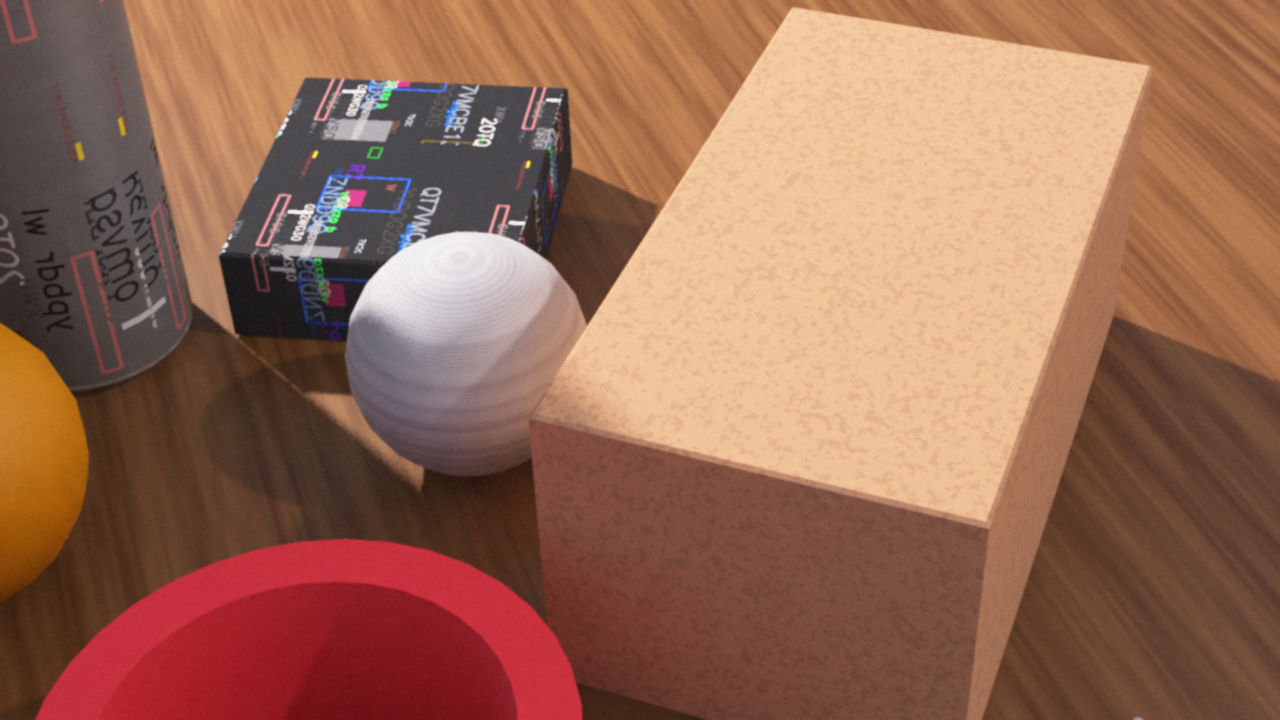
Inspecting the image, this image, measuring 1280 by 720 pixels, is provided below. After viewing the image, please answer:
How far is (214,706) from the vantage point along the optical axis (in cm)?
38.4

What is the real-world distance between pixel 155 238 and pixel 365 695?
5.69 inches

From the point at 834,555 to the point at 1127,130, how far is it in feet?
0.446

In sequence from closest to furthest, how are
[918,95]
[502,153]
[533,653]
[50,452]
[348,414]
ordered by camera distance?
1. [533,653]
2. [50,452]
3. [918,95]
4. [348,414]
5. [502,153]

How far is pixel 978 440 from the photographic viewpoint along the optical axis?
0.360 m

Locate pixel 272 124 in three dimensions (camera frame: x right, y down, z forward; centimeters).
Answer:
(-11.0, -7.1, 58.7)

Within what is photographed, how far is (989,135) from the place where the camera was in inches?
17.18

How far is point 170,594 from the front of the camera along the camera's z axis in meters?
0.373

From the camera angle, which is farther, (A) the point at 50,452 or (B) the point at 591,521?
(A) the point at 50,452

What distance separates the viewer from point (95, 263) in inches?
18.44

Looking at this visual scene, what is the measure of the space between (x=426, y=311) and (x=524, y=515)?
0.186 feet

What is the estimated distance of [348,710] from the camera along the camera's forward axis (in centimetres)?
39.9

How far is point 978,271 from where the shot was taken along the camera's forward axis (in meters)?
0.399

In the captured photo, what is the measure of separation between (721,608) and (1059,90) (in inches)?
5.99

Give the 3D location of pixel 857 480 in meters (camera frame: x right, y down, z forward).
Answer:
(0.039, 0.022, 0.353)

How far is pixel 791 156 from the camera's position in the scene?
0.432m

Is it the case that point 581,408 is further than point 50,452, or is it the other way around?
point 50,452
